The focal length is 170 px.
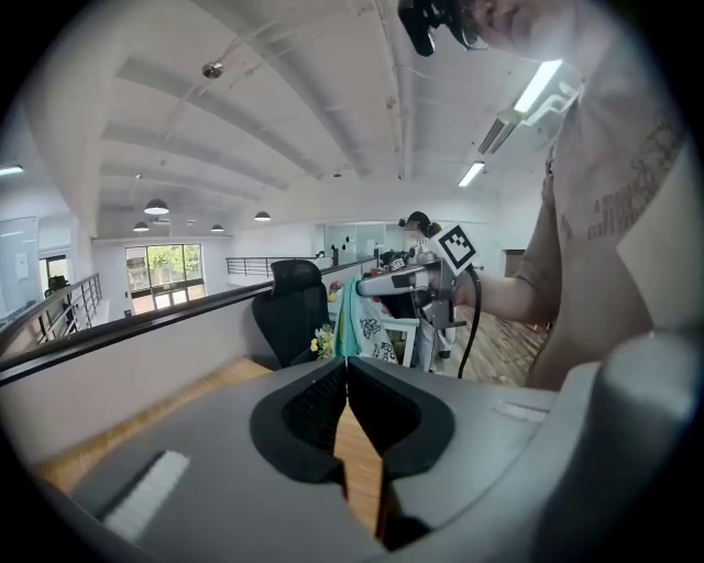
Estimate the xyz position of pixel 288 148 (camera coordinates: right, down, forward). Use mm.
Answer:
(-1441, -3212, 3373)

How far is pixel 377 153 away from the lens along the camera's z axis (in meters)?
3.542

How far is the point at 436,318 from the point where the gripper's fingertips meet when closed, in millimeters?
186

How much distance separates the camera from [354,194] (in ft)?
16.658

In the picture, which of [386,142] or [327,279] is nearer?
[327,279]

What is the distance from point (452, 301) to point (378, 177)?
18.390 ft

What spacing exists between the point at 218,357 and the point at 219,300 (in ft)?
0.797

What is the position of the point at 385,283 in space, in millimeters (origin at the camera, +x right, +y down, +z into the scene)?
(56, 7, 235)

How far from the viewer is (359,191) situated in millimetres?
5024

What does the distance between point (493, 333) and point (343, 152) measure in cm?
477.3

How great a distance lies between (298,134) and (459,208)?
466.0cm

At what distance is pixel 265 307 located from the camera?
0.703m

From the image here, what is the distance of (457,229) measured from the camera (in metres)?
0.217

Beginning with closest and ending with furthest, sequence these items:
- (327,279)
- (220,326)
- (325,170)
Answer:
1. (220,326)
2. (327,279)
3. (325,170)

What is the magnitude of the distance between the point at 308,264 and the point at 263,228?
6123 mm

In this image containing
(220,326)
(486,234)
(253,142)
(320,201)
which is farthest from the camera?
(320,201)

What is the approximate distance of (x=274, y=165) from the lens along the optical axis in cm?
400.9

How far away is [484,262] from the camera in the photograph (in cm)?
407.2

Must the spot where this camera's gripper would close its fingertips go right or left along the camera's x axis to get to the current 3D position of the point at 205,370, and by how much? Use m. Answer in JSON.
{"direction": "left", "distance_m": 0.566}

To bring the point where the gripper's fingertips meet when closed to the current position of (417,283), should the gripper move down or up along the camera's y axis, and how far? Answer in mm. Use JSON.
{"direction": "up", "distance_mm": 46}

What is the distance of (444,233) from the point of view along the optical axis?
21.8cm

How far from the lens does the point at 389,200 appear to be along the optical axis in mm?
4815

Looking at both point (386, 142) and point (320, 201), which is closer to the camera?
point (386, 142)

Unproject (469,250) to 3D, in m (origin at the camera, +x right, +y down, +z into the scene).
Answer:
(0.184, -0.042, 0.214)

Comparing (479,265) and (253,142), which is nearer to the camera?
(253,142)

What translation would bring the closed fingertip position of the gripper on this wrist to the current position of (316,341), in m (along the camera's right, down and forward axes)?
(-0.182, 0.308, 0.789)

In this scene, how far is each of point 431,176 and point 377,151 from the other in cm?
194.0
